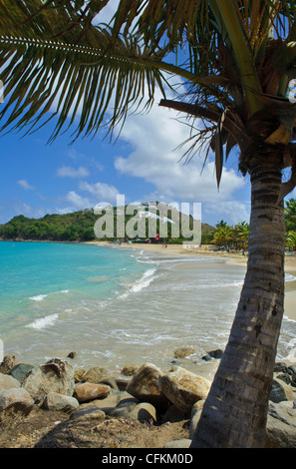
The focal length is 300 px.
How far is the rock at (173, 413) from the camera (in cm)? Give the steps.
Edges: (163, 417), (184, 417)
Actual span ≈ 23.6 cm
Span in the image = 184 − 163 = 21 px
Distance from the camera = focal length × actual span ÷ span in the image = 300 × 23.6 ÷ 21 = 337.1 cm
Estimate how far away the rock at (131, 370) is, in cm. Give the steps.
Edges: (121, 370), (137, 370)
Actual span ≈ 29.3 cm
Span in the image = 137 − 121 = 16 px
Distance from the camera = focal length × actual span ÷ span in the image = 300 × 29.3 ÷ 16 = 549.4 cm
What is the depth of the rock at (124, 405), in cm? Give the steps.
Edges: (128, 394), (114, 417)
Actual span ≈ 29.8 cm
Span in the image = √((128 − 114)² + (417 − 394)²) = 27 px
Distance from the camera = focal length × actual span ÷ span in the image = 300 × 29.8 ÷ 27 = 331.1 cm
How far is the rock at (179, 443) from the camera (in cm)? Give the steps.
Edges: (166, 443), (191, 443)
Actual span ≈ 18.4 cm
Span in the image = 191 − 166 = 25 px
Distance from the camera = focal length × actual span ÷ span in the image = 300 × 18.4 ÷ 25 = 220.8 cm
